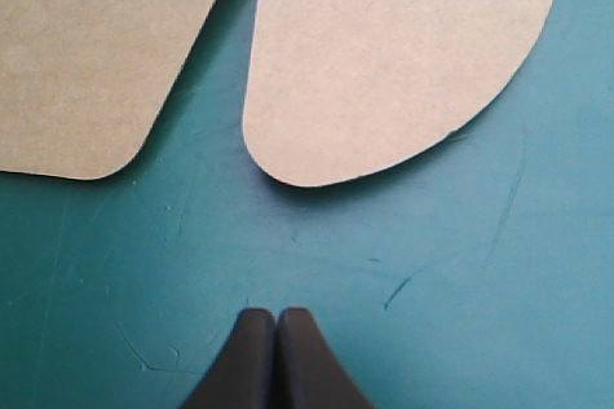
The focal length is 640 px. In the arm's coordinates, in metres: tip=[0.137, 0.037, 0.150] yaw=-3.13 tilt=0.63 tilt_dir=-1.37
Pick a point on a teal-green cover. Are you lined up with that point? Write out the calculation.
Teal-green cover: at (12, 334)
Going straight down, the gripper lands at: (301, 353)
Error right in the picture ≈ -0.093 m
Error up in the picture ≈ 0.004 m
Picture right, in the arm's axes = (cos(yaw), sin(yaw)) = (cos(-3.13), sin(-3.13)) = (-1.000, -0.012)
Picture up, in the arm's axes = (-sin(yaw), cos(yaw)) = (0.012, -1.000)
Move = error right * picture right + error up * picture up = -0.093 * (-1.000, -0.012) + 0.004 * (0.012, -1.000) = (0.093, -0.003) m
New position = tip + move = (0.137, 0.037) + (0.093, -0.003) = (0.230, 0.034) m
Distance to move = sqrt(0.093^2 + (-0.003)^2) = 0.093 m
Lined up (within 0.02 m)? 0.093 >= 0.02, so no
